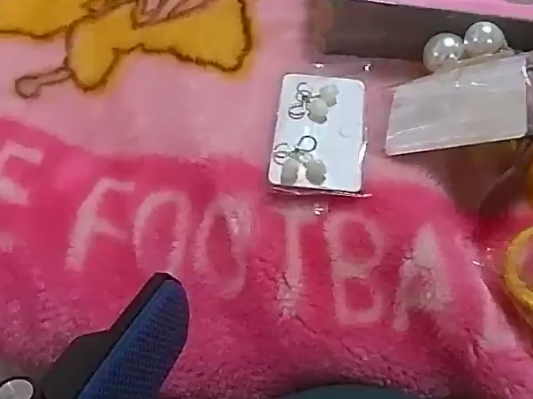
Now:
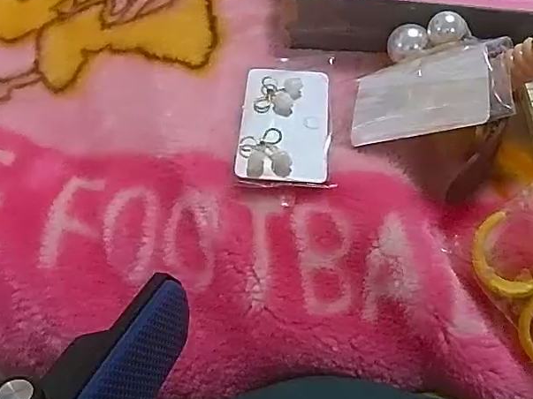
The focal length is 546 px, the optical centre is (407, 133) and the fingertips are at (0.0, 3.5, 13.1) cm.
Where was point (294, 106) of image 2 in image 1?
[329, 113]
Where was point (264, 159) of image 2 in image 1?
[298, 167]
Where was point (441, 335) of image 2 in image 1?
[470, 347]
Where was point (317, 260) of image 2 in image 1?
[349, 270]
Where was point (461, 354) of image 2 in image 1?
[490, 367]
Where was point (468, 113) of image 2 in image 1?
[504, 126]
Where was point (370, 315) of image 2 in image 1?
[401, 326]
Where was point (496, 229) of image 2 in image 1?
[528, 244]
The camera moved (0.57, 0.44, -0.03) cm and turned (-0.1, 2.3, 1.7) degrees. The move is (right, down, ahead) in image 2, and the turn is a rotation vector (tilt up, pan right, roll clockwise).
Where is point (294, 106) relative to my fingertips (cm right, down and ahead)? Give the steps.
Same point in image 1: (329, 113)
Lens distortion: small
Corrected for the turn = (329, 113) rotated by (0.1, -2.3, -1.7) degrees = (306, 115)
Shift in x = 306 - 294 = 12 px
Pixels from centre = 306 - 407 = -101 px
Depth = (focal length × move right - pixels from centre × move ahead) / shift = (546 × 0.57 - (-101) × (-0.03)) / 12 = (311.22 - 3.03) / 12 = 308.19 / 12 = 25.7 cm
Right of the camera = (x - centre x) × depth / focal length = (294 - 407) × 25.7 / 546 = -5.3 cm
Down from the camera = (y - centre y) × depth / focal length = (106 - 133) × 25.7 / 546 = -1.3 cm
Offset = (right, down, depth) - fingertips = (-5.3, -1.3, 25.7) - (0.0, 3.5, 13.1) = (-5.3, -4.8, 12.6) cm
Is that point where the fingertips would close? no
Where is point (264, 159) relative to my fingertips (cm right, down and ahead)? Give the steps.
Same point in image 1: (298, 167)
Lens distortion: too large to triangulate
Estimated depth ≈ 23.1 cm
Right of the camera = (x - centre x) × depth / focal length = (264 - 407) × 23.1 / 546 = -6.1 cm
Down from the camera = (y - centre y) × depth / focal length = (159 - 133) × 23.1 / 546 = 1.1 cm
Offset = (right, down, depth) - fingertips = (-6.1, 1.1, 23.1) - (0.0, 3.5, 13.1) = (-6.1, -2.4, 10.0) cm
Is that point where the fingertips would close? no
